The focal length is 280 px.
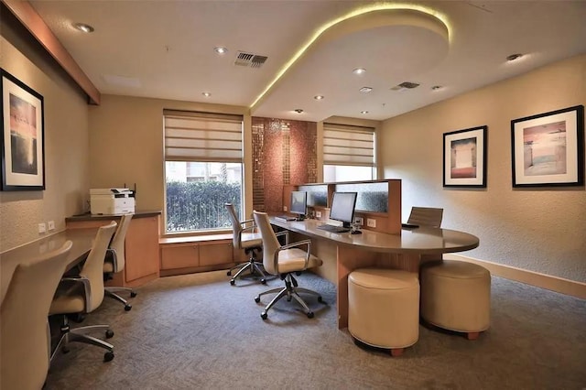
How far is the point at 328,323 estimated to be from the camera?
2.62 meters

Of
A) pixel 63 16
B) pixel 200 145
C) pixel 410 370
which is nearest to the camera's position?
pixel 410 370

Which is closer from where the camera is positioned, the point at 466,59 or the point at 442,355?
the point at 442,355

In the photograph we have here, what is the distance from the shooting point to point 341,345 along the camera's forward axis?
7.39ft

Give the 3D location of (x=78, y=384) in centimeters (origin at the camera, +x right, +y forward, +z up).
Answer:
(-142, 185, -125)

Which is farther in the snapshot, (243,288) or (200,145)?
(200,145)

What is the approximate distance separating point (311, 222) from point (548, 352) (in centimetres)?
244

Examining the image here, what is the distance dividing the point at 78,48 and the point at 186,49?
3.68ft

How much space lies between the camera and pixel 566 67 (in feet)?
10.8

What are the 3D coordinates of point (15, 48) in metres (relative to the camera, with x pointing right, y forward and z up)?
(-2.31, 2.32, 1.22)

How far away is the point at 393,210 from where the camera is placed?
8.68ft

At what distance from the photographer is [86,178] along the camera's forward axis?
412 centimetres

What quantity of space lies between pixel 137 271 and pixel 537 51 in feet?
18.1

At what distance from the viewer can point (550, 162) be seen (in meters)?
3.43

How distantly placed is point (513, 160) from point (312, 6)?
3395 millimetres

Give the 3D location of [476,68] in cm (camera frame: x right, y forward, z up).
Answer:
(234, 355, 162)

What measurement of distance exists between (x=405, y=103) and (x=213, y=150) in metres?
3.57

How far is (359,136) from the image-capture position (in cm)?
624

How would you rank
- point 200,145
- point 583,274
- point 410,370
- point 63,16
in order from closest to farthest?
point 410,370
point 63,16
point 583,274
point 200,145

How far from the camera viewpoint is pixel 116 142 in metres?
4.39

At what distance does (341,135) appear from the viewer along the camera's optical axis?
6.03m

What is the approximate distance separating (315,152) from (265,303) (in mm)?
3393

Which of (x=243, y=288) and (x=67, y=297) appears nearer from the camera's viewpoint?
(x=67, y=297)
